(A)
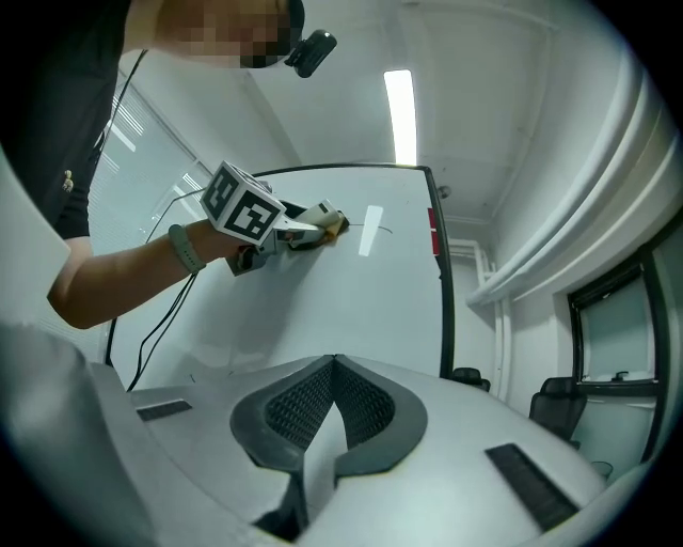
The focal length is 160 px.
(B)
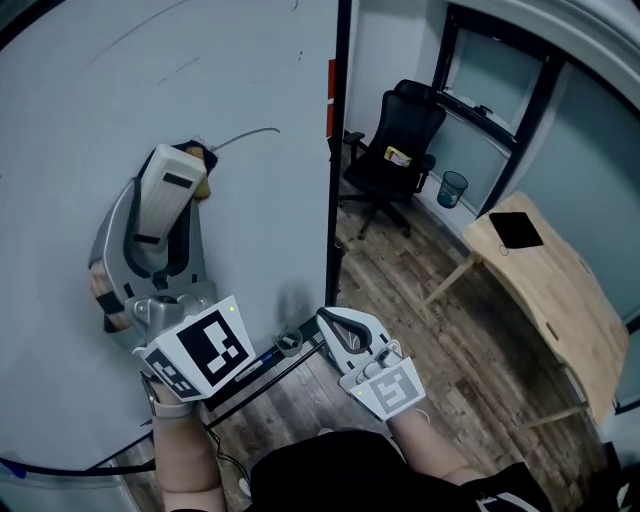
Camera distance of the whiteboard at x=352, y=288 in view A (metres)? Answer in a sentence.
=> The whiteboard at x=352, y=288 in view A sits 0.262 metres from the camera.
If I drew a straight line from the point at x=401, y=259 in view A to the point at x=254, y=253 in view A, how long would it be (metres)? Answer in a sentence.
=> The vector from the point at x=401, y=259 in view A to the point at x=254, y=253 in view A has a length of 0.243 metres.
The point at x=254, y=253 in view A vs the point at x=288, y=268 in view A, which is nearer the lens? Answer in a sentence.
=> Checking the point at x=254, y=253 in view A against the point at x=288, y=268 in view A, the one with less depth is the point at x=254, y=253 in view A.
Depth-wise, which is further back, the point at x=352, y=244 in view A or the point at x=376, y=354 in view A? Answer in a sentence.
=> Of the two, the point at x=352, y=244 in view A and the point at x=376, y=354 in view A, the farther is the point at x=352, y=244 in view A.
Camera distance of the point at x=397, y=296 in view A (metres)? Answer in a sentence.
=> The depth at the point at x=397, y=296 in view A is 0.242 metres.
